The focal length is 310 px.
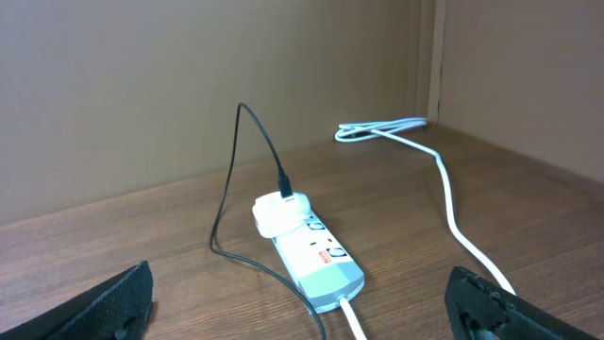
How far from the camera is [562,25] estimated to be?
41.8 cm

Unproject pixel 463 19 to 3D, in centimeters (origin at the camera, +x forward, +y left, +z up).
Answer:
(56.6, -30.8, 27.9)

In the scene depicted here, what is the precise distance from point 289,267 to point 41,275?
0.336 metres

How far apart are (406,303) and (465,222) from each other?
0.155 metres

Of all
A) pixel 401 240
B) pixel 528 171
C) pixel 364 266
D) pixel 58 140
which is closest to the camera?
pixel 364 266

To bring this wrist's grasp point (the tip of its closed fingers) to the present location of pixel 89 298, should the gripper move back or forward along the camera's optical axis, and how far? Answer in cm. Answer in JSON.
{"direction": "back", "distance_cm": 2.5}

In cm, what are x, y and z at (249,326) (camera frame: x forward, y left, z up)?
(29.1, 4.7, -15.0)

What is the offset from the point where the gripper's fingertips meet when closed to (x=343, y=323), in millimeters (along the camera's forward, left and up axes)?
(186, -42, -107)

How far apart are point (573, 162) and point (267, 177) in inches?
18.75

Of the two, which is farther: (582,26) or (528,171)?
(528,171)

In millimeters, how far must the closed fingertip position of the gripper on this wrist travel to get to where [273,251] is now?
296

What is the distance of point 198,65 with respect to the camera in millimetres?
535

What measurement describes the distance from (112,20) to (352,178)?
455mm

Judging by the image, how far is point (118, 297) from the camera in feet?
0.252

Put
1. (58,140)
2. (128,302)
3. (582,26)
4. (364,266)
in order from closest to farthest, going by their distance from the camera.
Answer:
1. (128,302)
2. (364,266)
3. (582,26)
4. (58,140)

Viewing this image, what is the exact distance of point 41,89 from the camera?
1.565ft

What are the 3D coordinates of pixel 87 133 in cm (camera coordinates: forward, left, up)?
(52.2, 36.4, 6.1)

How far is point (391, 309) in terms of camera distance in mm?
288

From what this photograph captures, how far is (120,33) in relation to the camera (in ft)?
1.578

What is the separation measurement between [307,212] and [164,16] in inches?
15.48

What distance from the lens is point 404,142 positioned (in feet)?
1.981

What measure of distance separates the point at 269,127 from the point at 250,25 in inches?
7.50

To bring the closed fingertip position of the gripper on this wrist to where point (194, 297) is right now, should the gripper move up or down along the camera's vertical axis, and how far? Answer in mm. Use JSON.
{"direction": "down", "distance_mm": 105}

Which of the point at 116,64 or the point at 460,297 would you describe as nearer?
the point at 460,297

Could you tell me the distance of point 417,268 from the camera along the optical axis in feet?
1.073

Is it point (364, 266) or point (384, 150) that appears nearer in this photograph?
point (364, 266)

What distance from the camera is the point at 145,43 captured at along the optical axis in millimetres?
497
